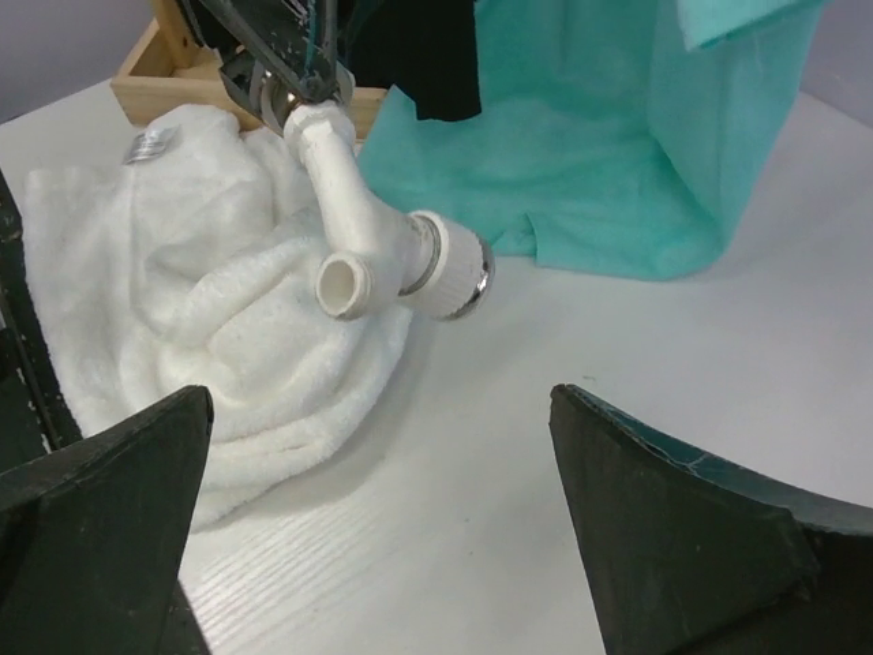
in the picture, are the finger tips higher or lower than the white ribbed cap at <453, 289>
Lower
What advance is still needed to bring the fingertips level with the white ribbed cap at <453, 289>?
Around 6.1 cm
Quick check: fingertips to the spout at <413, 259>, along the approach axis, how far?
Around 6.0 cm
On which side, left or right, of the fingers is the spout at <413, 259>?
Right
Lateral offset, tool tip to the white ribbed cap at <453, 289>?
2.6 cm right
